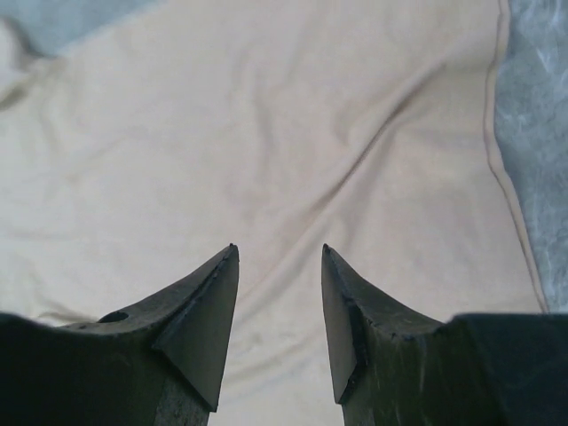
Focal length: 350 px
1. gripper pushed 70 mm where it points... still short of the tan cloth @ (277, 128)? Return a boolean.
true
